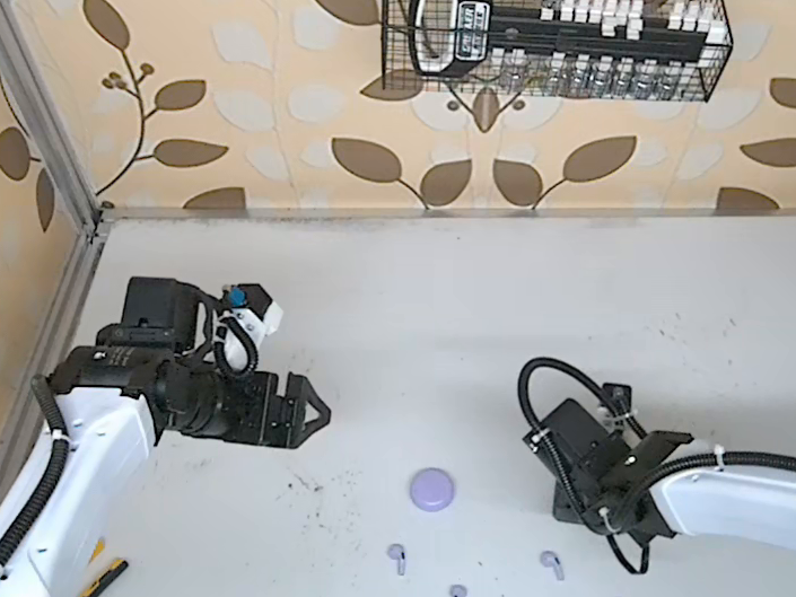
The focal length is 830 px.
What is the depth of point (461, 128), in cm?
114.8
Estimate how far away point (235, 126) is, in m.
1.15
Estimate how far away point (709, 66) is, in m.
0.86
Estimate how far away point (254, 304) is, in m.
0.77
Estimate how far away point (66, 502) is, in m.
0.49
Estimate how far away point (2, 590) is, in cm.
43.9
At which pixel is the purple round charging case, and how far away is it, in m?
(431, 489), 0.941 m
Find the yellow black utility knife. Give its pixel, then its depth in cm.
(121, 564), 89.2 cm
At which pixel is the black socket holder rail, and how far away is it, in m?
(458, 26), 0.849 m
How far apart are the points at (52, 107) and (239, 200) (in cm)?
28.0
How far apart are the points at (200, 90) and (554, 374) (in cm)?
62.5
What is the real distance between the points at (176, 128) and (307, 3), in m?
0.28
